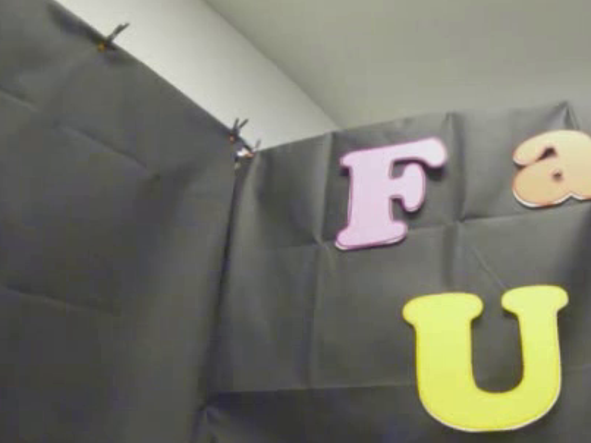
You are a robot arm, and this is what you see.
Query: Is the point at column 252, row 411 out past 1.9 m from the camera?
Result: No.
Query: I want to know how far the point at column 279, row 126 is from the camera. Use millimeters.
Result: It's roughly 3050 mm from the lens.
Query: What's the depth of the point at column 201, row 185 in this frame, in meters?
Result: 1.419 m from the camera.
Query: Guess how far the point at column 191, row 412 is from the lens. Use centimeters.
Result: Somewhere near 108.4 cm.
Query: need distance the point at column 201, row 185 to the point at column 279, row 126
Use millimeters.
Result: roughly 1735 mm
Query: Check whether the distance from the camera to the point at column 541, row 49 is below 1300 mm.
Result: No.
